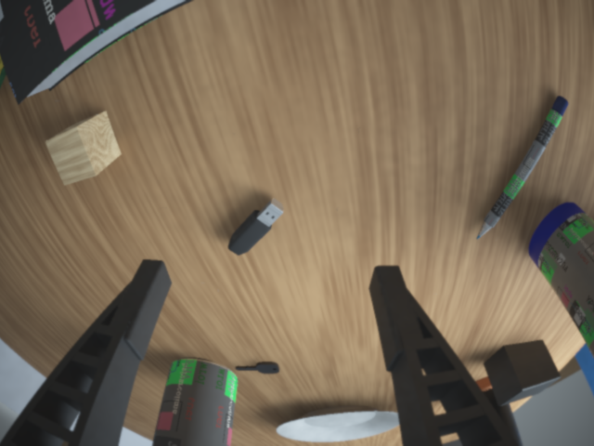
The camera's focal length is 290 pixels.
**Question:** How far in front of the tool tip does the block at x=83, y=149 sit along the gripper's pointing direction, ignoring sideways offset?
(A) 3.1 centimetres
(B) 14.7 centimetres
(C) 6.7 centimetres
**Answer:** A

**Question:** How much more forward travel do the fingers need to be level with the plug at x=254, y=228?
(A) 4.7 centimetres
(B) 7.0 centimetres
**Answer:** A

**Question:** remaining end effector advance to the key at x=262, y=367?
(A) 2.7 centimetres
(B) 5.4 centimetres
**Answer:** B

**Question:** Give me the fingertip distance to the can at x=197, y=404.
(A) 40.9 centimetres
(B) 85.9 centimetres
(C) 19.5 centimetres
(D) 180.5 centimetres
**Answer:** C

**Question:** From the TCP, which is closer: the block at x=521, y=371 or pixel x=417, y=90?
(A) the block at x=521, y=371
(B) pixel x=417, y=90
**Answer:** B

